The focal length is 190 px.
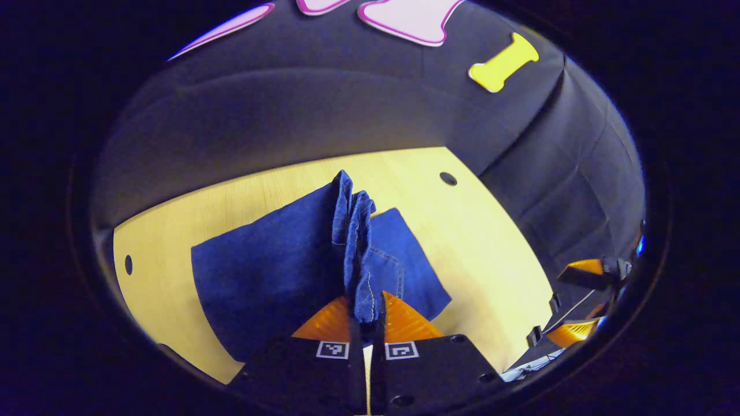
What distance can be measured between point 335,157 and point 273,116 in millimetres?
187

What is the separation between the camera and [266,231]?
0.214 meters

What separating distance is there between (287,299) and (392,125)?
13.65 inches

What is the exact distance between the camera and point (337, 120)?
235mm

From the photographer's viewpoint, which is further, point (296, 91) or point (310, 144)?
point (310, 144)

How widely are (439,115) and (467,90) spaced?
0.301 feet

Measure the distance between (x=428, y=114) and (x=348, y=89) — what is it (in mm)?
190

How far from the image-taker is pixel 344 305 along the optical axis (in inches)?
4.36

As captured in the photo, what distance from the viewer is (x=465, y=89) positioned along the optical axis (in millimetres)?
241

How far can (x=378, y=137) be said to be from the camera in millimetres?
330

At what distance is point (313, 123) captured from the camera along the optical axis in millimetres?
221

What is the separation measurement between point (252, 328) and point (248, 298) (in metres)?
0.042

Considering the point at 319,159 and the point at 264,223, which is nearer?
the point at 264,223

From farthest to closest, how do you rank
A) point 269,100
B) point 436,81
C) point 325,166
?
point 325,166
point 436,81
point 269,100

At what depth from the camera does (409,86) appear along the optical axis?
0.684 feet

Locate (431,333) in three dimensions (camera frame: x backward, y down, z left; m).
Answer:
(-0.071, 0.070, -0.032)

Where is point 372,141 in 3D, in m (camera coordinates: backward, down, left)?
(-0.338, -0.156, -0.007)

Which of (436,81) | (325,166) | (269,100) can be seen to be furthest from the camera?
(325,166)

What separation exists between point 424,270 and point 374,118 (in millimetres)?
278

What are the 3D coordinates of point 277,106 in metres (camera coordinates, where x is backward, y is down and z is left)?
(-0.162, -0.140, 0.106)

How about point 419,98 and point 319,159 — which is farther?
point 319,159

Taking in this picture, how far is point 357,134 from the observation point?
293 millimetres

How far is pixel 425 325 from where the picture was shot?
81mm
